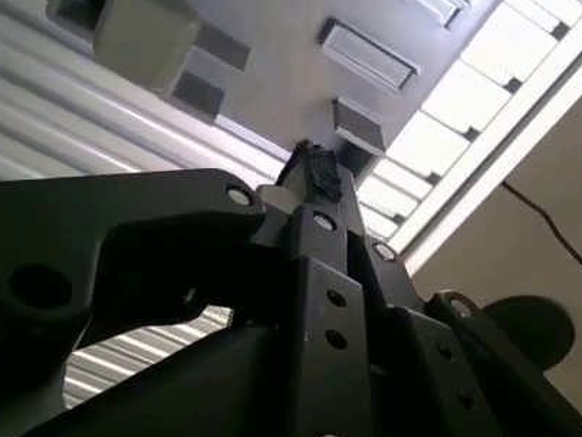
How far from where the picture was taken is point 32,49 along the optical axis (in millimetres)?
341

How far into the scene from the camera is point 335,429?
6.7cm

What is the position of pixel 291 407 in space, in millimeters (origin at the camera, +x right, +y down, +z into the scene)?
(0, 22, 67)

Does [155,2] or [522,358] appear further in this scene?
[155,2]

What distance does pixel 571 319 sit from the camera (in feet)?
5.091

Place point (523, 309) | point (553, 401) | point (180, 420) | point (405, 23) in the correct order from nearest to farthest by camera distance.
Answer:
1. point (180, 420)
2. point (553, 401)
3. point (405, 23)
4. point (523, 309)

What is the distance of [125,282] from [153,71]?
0.394ft

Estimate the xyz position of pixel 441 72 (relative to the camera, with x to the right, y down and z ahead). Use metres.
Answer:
(0.089, -0.086, 0.331)

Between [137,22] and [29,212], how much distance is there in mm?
126

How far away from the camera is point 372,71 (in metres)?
0.324

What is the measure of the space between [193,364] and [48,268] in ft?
0.073

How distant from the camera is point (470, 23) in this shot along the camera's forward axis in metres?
0.312

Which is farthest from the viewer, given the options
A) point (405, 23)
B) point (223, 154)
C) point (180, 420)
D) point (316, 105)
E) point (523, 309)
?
point (523, 309)

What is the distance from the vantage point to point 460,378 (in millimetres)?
87

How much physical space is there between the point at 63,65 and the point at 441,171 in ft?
0.820

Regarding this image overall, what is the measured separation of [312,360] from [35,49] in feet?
1.085

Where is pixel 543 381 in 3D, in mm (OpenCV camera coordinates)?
(46, 29, 102)

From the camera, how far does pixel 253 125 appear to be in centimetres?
35.8

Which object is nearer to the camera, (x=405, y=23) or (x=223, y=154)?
(x=405, y=23)

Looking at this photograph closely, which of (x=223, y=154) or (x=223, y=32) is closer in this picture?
(x=223, y=32)

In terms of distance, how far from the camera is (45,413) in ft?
0.222

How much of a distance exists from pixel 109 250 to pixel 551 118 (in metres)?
0.335

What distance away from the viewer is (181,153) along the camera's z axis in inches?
14.90
